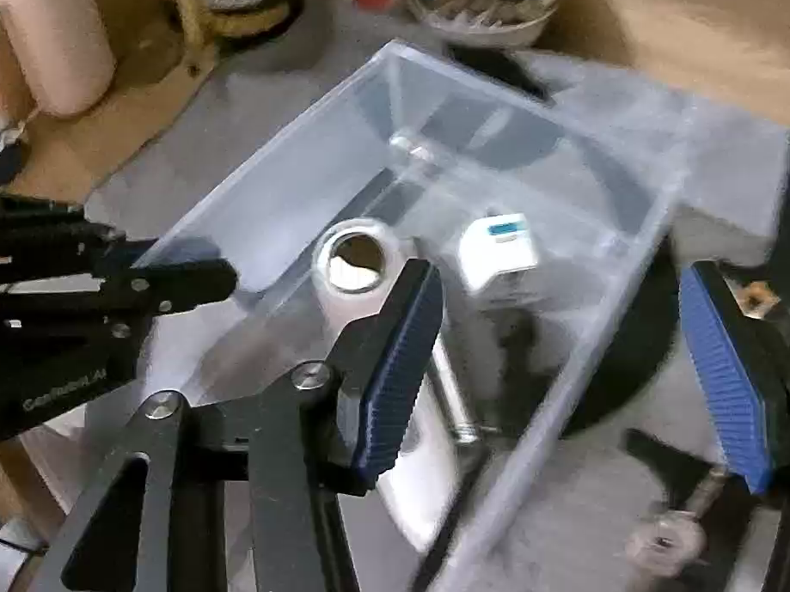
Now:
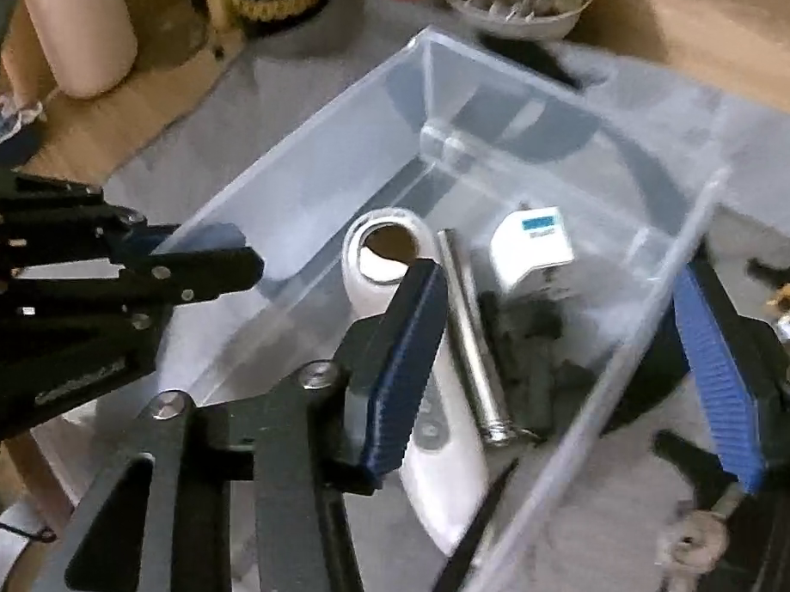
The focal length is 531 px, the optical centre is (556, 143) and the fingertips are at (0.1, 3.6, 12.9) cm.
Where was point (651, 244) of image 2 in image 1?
[615, 246]
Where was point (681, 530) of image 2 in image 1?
[656, 529]
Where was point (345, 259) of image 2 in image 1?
[317, 269]
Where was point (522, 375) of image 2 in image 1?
[489, 377]
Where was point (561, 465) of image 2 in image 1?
[524, 465]
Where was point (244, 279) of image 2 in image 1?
[220, 290]
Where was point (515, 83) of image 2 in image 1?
[481, 94]
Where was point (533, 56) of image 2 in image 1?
[499, 65]
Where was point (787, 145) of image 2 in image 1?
[755, 145]
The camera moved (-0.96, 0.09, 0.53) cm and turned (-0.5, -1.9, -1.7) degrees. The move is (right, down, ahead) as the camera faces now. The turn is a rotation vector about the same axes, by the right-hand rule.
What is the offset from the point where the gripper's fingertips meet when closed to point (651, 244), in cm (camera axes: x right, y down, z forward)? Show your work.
In image 1: (615, 246)
Lens distortion: small
Corrected for the turn = (615, 246) rotated by (0.5, 1.9, 1.7) degrees = (630, 244)
Parallax in x = 630 - 651 = -21 px
Pixels from centre = 630 - 556 = 74 px
Depth = (focal length * move right - pixels from centre * move ahead) / parallax = (531 * (-0.96) - 74 * 0.53) / (-21) = (-509.76 - 39.22) / (-21) = -548.98 / (-21) = 26.1 cm
Right of the camera ≈ 4.8 cm
Down from the camera ≈ 5.1 cm
From the fingertips = (right, down, depth) - fingertips = (4.8, 5.1, 26.1) - (0.1, 3.6, 12.9) = (4.7, 1.5, 13.2) cm
If I closed now, would that point be between the fingertips? no
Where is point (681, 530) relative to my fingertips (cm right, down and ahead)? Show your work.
In image 1: (656, 529)
Lens distortion: too large to triangulate
Depth ≈ 16.8 cm
Right of the camera ≈ 5.1 cm
Down from the camera ≈ 15.7 cm
From the fingertips = (right, down, depth) - fingertips = (5.1, 15.7, 16.8) - (0.1, 3.6, 12.9) = (5.0, 12.1, 3.9) cm
If I closed now, would that point be between the fingertips? no
